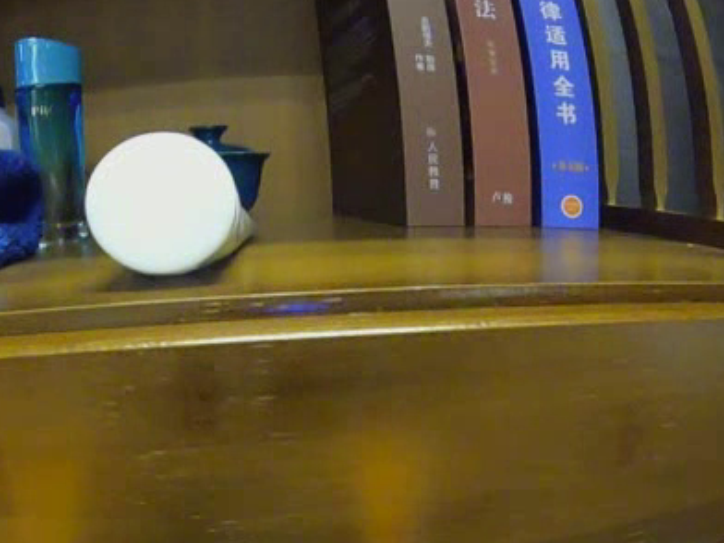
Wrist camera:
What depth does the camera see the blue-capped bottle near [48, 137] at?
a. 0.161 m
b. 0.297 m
b
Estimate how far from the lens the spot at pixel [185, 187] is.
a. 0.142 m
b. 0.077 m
a
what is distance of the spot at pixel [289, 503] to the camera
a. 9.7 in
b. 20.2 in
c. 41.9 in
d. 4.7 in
d
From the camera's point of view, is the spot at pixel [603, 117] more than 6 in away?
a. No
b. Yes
b
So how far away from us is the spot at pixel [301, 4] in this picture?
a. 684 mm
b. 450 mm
b
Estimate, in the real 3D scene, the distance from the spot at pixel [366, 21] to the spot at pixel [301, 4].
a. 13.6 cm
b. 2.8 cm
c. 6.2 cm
a
